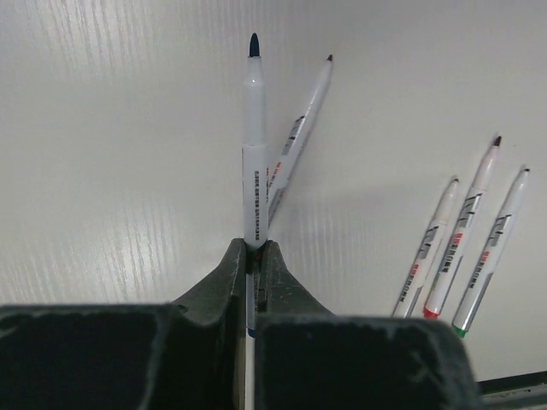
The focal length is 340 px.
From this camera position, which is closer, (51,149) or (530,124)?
(51,149)

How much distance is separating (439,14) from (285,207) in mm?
145

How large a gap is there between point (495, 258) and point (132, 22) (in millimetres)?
274

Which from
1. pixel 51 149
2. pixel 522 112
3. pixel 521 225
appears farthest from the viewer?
pixel 521 225

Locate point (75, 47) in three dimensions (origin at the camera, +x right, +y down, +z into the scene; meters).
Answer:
(-0.102, -0.083, 0.171)

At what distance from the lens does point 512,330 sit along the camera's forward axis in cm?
26.5

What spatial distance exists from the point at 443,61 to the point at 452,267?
0.135 metres

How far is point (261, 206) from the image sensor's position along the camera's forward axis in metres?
0.133

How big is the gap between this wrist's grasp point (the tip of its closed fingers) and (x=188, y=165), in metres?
0.080

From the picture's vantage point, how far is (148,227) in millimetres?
201

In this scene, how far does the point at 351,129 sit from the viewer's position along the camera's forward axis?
0.203 metres

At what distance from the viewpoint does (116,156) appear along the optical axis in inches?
7.39

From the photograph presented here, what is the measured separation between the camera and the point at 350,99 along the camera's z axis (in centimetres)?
19.8

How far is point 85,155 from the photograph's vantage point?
18.5 centimetres

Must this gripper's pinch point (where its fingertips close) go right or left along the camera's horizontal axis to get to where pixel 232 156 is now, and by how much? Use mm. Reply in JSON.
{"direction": "left", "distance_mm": 25}

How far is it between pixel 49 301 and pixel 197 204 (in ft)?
0.361

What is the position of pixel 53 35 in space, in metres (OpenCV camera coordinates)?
(-0.112, -0.088, 0.168)

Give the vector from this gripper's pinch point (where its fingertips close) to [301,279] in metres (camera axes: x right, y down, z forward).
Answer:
(0.018, 0.030, 0.076)

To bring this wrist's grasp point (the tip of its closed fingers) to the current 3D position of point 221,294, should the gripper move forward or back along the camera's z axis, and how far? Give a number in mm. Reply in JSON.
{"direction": "back", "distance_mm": 58}

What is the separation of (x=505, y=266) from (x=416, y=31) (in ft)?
0.593

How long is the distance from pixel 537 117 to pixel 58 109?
11.53 inches

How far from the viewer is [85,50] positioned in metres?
0.172

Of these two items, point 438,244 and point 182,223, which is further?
point 438,244

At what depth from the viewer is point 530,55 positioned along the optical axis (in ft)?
0.680

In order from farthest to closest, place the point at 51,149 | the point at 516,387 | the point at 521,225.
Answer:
1. the point at 516,387
2. the point at 521,225
3. the point at 51,149

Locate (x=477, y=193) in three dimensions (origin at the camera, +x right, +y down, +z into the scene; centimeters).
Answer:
(13.8, -0.9, 22.4)

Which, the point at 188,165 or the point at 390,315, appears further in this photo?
the point at 390,315
